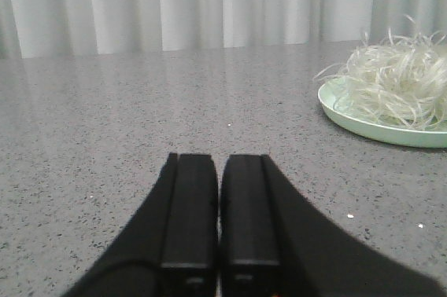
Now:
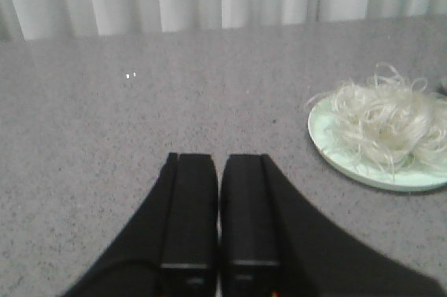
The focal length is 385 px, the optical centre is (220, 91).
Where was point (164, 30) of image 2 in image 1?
[164, 49]
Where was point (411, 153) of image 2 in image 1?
[440, 101]
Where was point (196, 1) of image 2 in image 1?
[198, 20]
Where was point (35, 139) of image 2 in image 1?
[14, 119]
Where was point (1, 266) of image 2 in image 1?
out of view
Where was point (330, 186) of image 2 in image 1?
[348, 145]
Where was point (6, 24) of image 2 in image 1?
[5, 43]
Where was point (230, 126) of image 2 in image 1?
[231, 106]
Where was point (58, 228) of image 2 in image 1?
[23, 184]
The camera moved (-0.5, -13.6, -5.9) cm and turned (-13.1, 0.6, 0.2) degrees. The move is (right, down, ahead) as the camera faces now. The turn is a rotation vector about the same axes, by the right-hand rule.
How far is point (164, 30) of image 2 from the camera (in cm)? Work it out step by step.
Same point in image 1: (164, 49)
Lens distortion: small
Corrected for the turn = (164, 49) rotated by (13.1, -0.6, -0.2) degrees = (156, -44)
Shift in y = -44 - 30 = -74 px
Pixels from centre = -44 - 91 = -135 px
Depth = (focal length · move down - pixels from centre · move ahead) / shift = (385 · (-13.6) - (-135) · (-5.9)) / (-74) = (-5236 - 796.5) / (-74) = -6032.5 / (-74) = 81.5 cm
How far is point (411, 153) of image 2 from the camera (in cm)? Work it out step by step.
Same point in image 1: (440, 101)
Lens distortion: small
Corrected for the turn = (440, 101) rotated by (13.1, -0.6, -0.2) degrees = (439, 11)
Shift in y = 11 - 153 = -142 px
Pixels from centre = 11 - 91 = -80 px
Depth = (focal length · move down - pixels from centre · move ahead) / shift = (385 · (-13.6) - (-80) · (-5.9)) / (-142) = (-5236 - 472) / (-142) = -5708 / (-142) = 40.2 cm
